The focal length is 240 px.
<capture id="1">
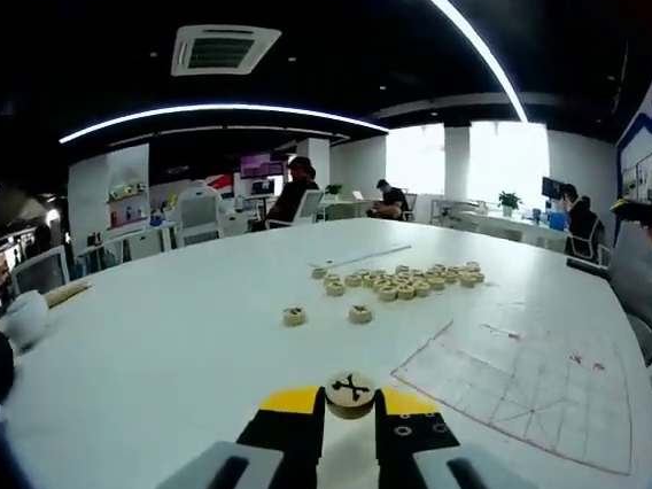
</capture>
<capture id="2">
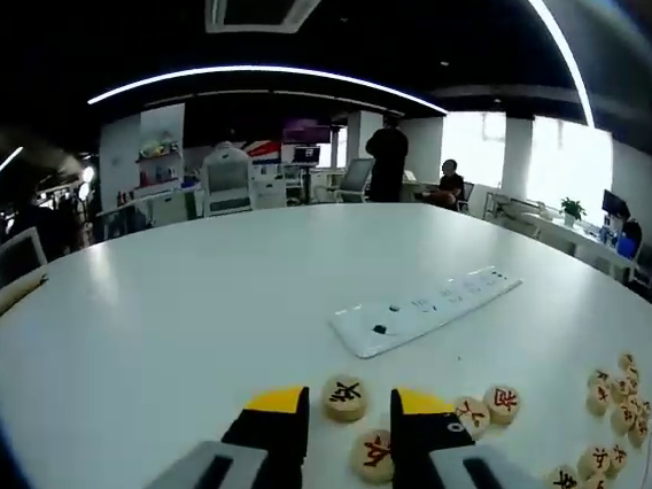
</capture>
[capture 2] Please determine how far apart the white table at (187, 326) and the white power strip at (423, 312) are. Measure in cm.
21.5 centimeters
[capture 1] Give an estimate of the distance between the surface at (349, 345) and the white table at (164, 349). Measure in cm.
20.7 centimeters
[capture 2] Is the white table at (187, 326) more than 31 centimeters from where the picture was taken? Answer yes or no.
No
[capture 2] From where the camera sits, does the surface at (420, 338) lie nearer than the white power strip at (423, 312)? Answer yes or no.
Yes
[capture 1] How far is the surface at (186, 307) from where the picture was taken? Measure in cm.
31.6 centimeters
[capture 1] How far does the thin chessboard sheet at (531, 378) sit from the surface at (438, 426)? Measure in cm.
16.6 centimeters
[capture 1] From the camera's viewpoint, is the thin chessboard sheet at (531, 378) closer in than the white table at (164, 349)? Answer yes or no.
Yes
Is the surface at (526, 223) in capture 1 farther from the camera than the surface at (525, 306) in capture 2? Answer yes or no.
Yes
